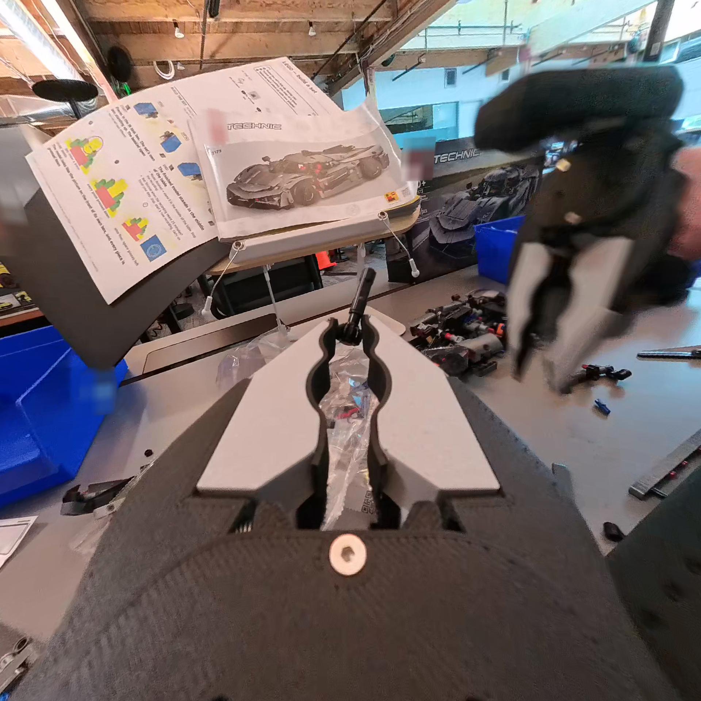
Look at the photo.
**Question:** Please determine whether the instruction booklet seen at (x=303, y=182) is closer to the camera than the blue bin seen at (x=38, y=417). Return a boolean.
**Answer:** False

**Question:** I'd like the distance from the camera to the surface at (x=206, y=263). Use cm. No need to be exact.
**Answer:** 36 cm

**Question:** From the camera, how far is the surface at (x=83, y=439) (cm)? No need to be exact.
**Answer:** 34 cm

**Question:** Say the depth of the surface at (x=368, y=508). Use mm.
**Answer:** 225 mm

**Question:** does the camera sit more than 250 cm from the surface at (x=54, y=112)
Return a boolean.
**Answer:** True

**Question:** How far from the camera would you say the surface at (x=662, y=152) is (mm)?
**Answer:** 155 mm

